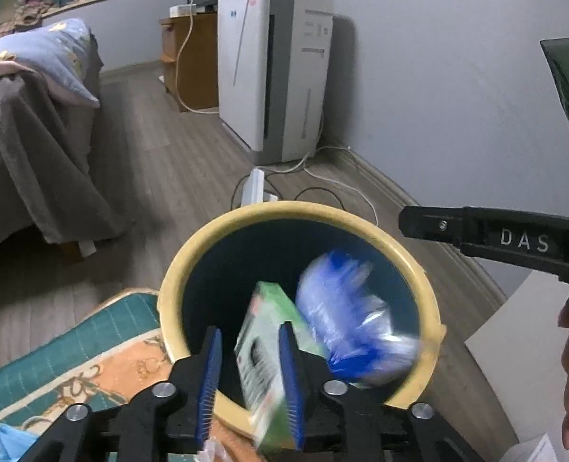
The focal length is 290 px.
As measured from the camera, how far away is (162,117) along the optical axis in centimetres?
122.0

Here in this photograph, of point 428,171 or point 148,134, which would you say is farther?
point 148,134

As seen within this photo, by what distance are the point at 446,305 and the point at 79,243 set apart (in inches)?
33.63

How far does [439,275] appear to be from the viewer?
0.650 metres

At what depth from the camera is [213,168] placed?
888 mm

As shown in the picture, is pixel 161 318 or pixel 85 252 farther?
pixel 85 252

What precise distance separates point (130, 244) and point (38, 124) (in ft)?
1.170

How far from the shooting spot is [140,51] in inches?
85.40

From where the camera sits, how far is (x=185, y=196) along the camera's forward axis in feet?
2.515

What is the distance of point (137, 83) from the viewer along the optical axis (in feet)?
5.855

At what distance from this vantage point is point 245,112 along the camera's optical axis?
34.52 inches

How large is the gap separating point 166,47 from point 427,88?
51.24 inches

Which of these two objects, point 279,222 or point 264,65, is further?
point 264,65

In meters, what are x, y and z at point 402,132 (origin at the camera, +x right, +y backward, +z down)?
(0.319, -0.711, -0.268)

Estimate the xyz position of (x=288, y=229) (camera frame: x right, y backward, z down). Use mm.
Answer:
(5, -343, -2)

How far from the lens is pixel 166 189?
78.5 cm

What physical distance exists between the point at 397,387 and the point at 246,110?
2.796ft
